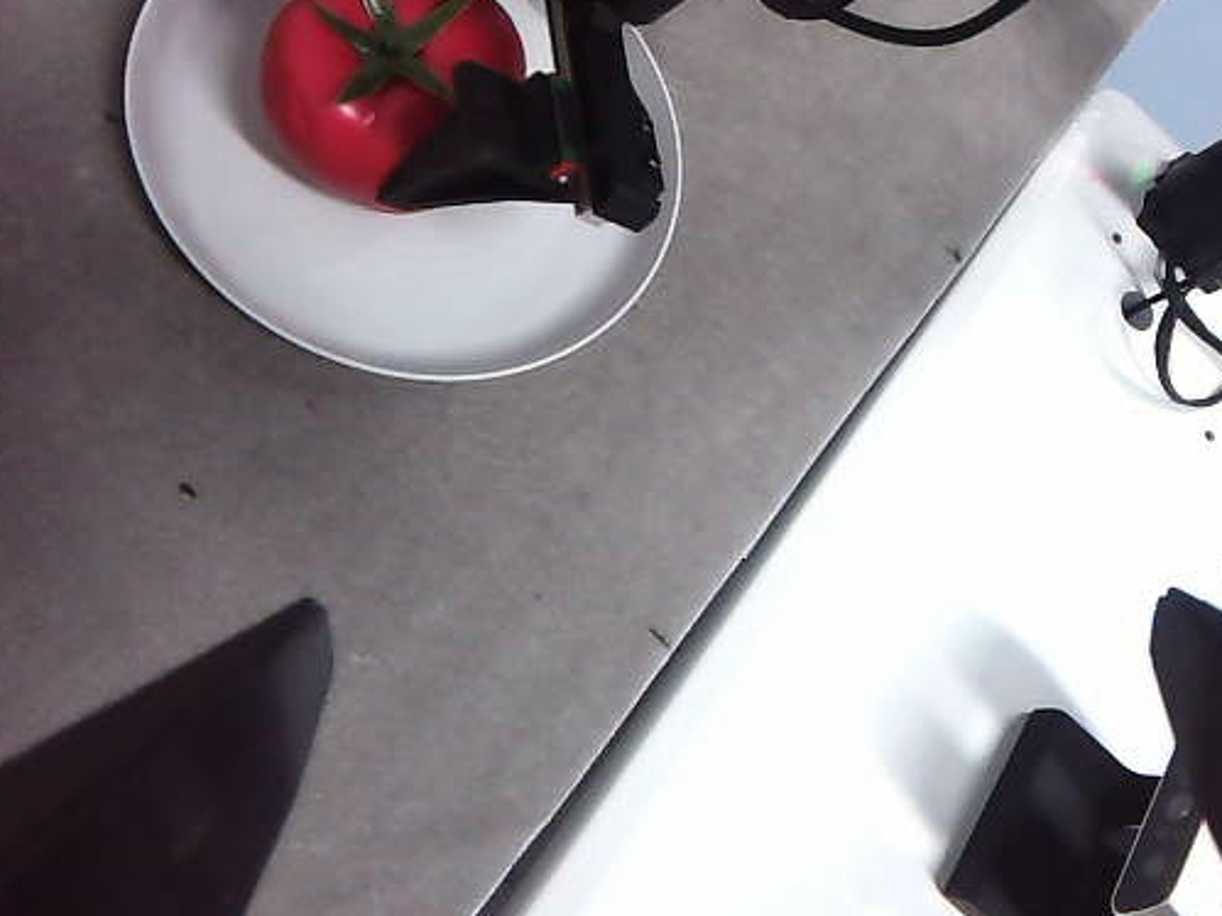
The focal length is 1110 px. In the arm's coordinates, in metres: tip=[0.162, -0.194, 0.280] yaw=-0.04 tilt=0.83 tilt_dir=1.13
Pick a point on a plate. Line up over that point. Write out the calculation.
Plate: at (437, 292)
Going straight down, the gripper lands at: (424, 746)
Error right in the picture ≈ -0.013 m
Error up in the picture ≈ 0.147 m
Picture right, in the arm's axes = (cos(yaw), sin(yaw)) = (cos(-0.04), sin(-0.04)) = (0.999, -0.040)
Picture up, in the arm's axes = (-sin(yaw), cos(yaw)) = (0.040, 0.999)
Move = error right * picture right + error up * picture up = -0.013 * (0.999, -0.040) + 0.147 * (0.040, 0.999) = (-0.007, 0.147) m
New position = tip + move = (0.162, -0.194) + (-0.007, 0.147) = (0.155, -0.047) m
Length of the move = sqrt((-0.007)^2 + 0.147^2) = 0.147 m
Lined up to begin with (within 0.02 m)? 0.147 >= 0.02, so no
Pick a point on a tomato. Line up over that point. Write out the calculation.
Tomato: at (388, 72)
Going straight down, the gripper lands at: (424, 746)
Error right in the picture ≈ -0.040 m
Error up in the picture ≈ 0.192 m
Picture right, in the arm's axes = (cos(yaw), sin(yaw)) = (cos(-0.04), sin(-0.04)) = (0.999, -0.040)
Picture up, in the arm's axes = (-sin(yaw), cos(yaw)) = (0.040, 0.999)
Move = error right * picture right + error up * picture up = -0.040 * (0.999, -0.040) + 0.192 * (0.040, 0.999) = (-0.032, 0.193) m
New position = tip + move = (0.162, -0.194) + (-0.032, 0.193) = (0.130, -0.001) m
Length of the move = sqrt((-0.032)^2 + 0.193^2) = 0.196 m
Lined up to begin with (within 0.02 m)? 0.196 >= 0.02, so no
